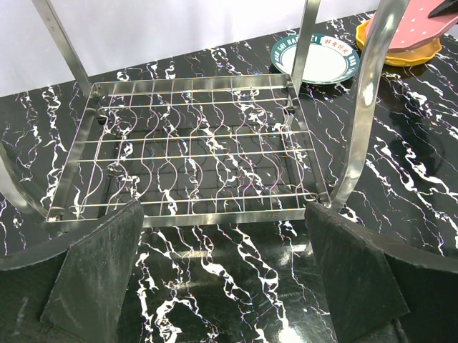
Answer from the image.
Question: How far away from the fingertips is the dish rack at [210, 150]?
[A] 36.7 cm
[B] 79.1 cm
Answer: [A]

